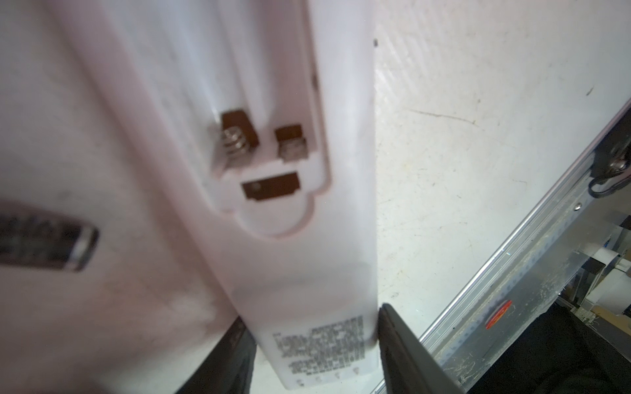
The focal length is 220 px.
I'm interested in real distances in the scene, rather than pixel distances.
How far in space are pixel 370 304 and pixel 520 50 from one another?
12.3 centimetres

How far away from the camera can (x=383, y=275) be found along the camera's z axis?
5.18 inches

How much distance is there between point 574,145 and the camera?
18.0cm

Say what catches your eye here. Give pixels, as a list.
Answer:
- white remote control [300, 266]

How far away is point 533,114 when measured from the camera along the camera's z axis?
0.13 m

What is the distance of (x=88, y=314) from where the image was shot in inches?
2.56

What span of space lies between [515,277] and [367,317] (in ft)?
1.00

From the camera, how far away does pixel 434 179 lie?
0.366ft

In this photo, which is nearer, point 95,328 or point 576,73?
point 95,328

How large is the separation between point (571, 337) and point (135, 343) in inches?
41.08

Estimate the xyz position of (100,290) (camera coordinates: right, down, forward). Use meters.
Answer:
(-0.063, 0.026, 0.064)

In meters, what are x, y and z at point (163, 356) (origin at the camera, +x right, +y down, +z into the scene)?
(-0.059, 0.058, 0.084)

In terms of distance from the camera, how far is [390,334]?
0.08 metres

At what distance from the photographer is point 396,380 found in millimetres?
78

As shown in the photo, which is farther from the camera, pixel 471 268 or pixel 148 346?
pixel 471 268

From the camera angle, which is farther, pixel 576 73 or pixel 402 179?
pixel 576 73

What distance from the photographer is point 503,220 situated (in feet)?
0.59

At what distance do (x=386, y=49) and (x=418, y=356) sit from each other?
0.292 feet
